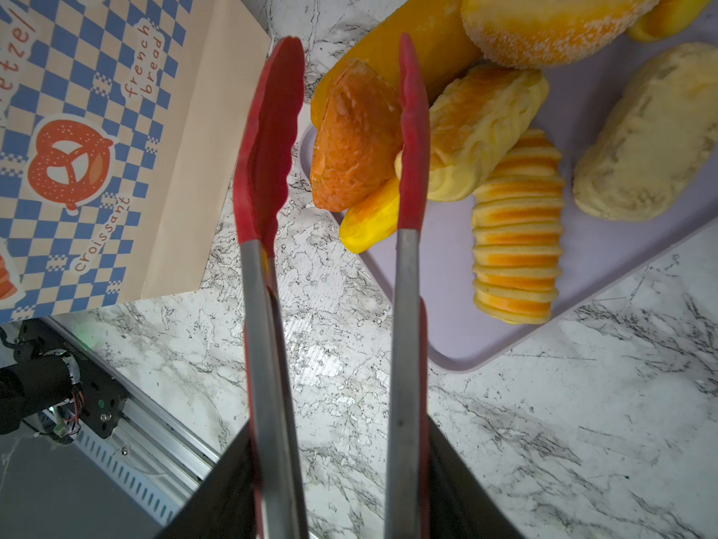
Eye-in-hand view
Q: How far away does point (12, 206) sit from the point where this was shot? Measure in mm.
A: It's roughly 160 mm from the lens.
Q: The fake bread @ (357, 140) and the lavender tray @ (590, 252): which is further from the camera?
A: Probably the lavender tray.
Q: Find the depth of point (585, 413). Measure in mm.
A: Roughly 276 mm.
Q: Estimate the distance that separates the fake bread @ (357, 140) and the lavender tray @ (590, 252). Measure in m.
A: roughly 0.220 m
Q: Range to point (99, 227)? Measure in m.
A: I'd estimate 0.212 m.
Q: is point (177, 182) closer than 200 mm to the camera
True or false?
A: false
